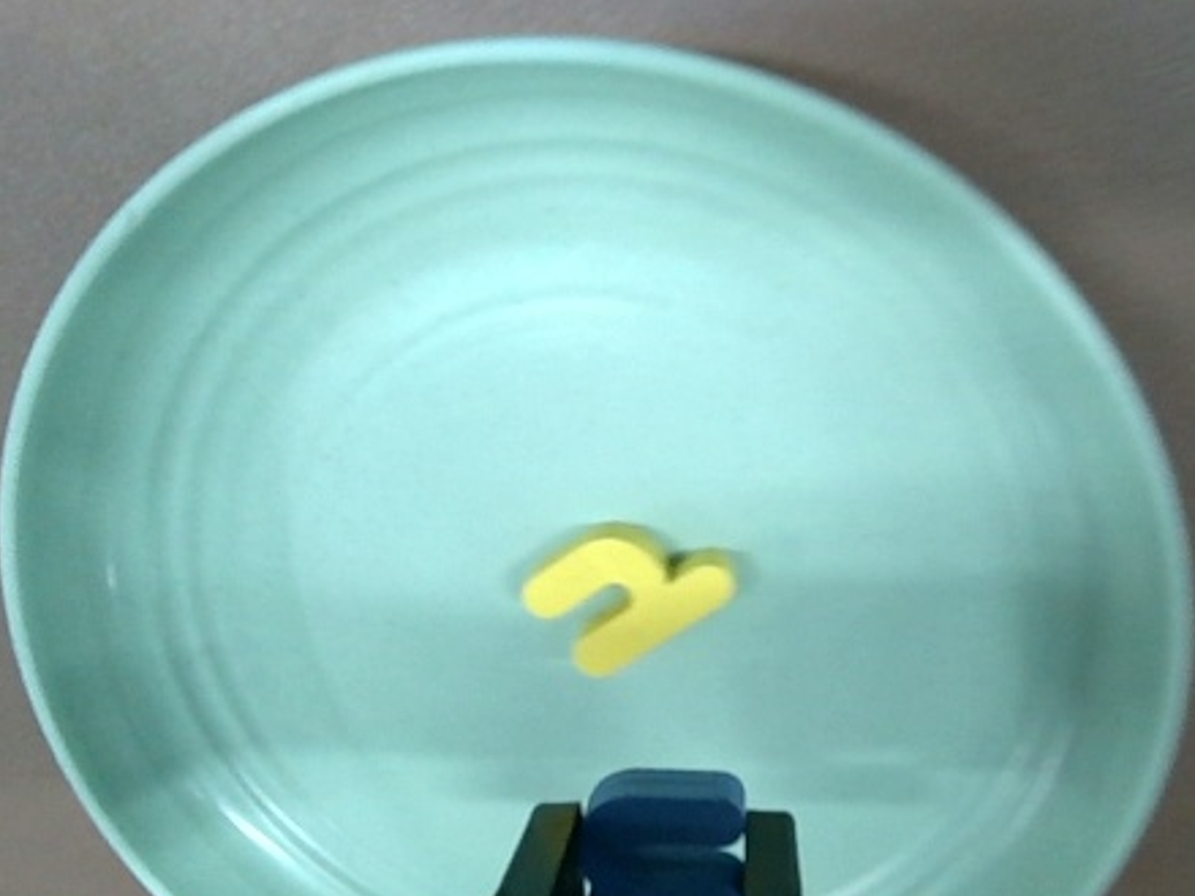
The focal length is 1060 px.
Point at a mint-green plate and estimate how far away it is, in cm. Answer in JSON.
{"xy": [475, 300], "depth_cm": 17.9}
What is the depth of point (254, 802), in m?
0.213
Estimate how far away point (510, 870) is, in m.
0.140
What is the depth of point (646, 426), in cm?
18.6
